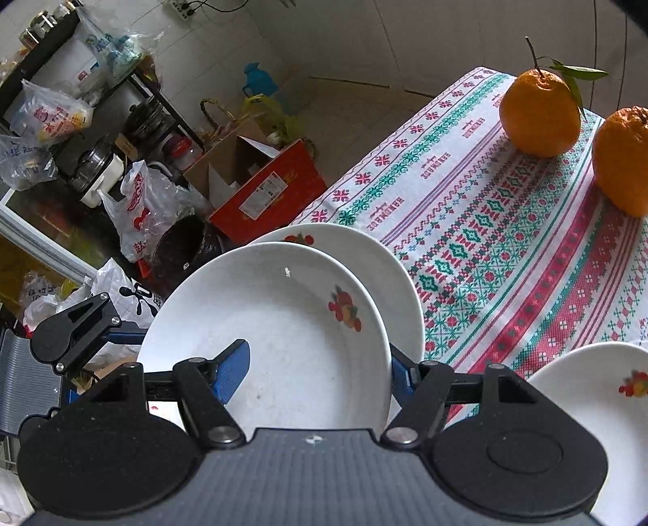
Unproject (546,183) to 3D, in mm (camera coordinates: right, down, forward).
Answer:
(197, -79, 190)

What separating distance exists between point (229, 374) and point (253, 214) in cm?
69.8

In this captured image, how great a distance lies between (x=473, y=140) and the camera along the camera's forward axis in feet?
0.781

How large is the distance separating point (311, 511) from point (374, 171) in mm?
275

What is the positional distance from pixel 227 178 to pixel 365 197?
0.828 meters

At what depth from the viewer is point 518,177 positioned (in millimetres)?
204

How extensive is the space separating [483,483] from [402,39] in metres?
1.193

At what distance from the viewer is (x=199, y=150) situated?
1197 millimetres

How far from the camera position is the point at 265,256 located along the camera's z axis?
0.175m

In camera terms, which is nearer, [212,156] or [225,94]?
[212,156]

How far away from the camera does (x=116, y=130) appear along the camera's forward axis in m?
1.071

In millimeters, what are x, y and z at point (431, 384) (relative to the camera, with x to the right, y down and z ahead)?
(36, 32, 82)

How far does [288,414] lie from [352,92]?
149.2 cm

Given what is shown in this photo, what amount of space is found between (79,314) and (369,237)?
23.5cm

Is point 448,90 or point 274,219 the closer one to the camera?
point 448,90

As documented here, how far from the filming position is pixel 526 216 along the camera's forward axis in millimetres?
187

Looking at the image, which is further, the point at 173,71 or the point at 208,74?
the point at 208,74

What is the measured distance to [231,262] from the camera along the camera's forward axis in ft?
0.607

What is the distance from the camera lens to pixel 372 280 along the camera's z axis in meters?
0.172

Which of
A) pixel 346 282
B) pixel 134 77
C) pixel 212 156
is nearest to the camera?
pixel 346 282

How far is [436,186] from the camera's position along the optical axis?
0.233 m

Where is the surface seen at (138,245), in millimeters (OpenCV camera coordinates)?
(-704, -130, 1065)

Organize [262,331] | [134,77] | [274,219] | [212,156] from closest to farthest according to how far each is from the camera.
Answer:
[262,331]
[274,219]
[212,156]
[134,77]
